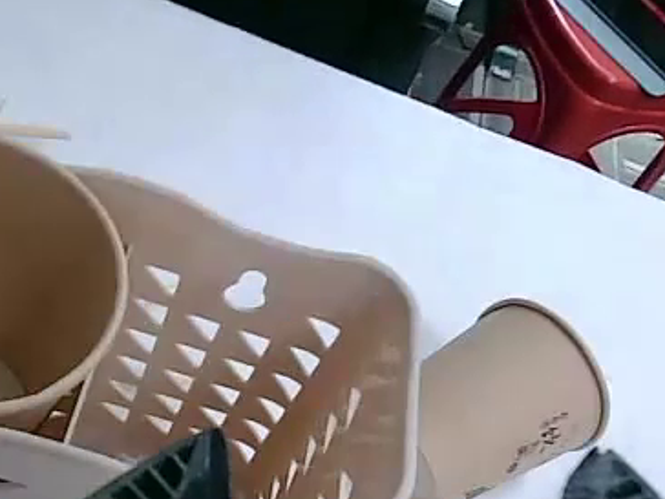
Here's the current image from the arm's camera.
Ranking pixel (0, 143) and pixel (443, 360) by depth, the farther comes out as pixel (443, 360).
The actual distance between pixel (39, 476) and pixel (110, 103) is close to 0.279 m.
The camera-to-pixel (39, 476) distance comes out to 0.176 m.
